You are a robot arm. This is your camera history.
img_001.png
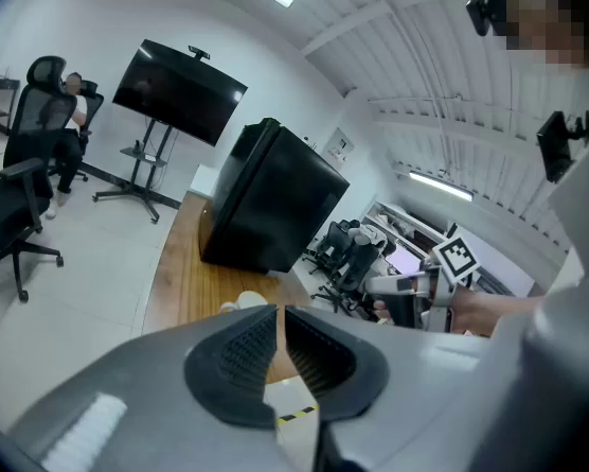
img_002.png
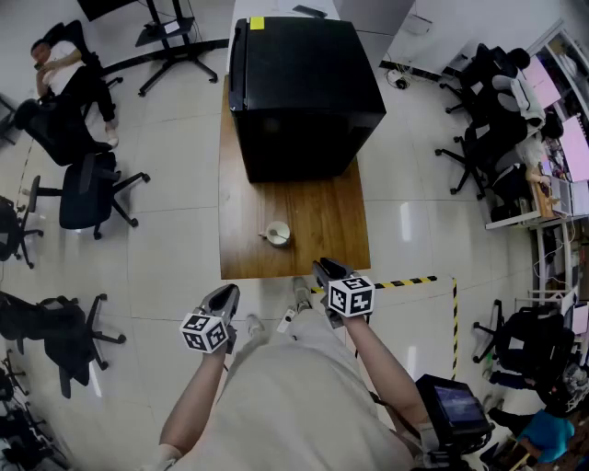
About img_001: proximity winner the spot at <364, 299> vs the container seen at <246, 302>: The container seen at <246, 302>.
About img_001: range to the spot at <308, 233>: 627 mm.
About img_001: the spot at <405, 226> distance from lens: 3719 mm.
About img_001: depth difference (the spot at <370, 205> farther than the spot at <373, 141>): 946 mm.
